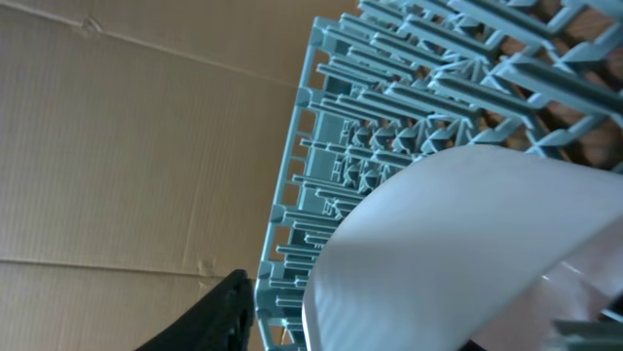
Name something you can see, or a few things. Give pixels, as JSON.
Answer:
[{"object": "bowl", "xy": [467, 243]}]

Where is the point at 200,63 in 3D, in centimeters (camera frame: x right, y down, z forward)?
(-19.4, -19.0, 53.5)

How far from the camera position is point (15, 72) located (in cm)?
46.0

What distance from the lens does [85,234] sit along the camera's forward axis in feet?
1.701

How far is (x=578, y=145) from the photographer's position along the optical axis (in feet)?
0.625

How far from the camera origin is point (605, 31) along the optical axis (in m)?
0.182

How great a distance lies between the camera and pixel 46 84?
47.3 centimetres

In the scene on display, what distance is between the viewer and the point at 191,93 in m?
0.537

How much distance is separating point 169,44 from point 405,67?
0.386 metres

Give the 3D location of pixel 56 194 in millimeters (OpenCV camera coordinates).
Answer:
(-409, 30, 497)

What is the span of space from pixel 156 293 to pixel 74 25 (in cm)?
45.7

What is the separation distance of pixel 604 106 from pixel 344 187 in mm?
313

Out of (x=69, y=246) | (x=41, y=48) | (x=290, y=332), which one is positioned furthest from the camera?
(x=69, y=246)

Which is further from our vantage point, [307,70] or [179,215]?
[179,215]

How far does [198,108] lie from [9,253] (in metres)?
0.368

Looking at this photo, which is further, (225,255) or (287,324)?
(225,255)

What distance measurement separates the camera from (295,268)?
50.7 centimetres

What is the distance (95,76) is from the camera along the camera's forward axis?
1.611ft
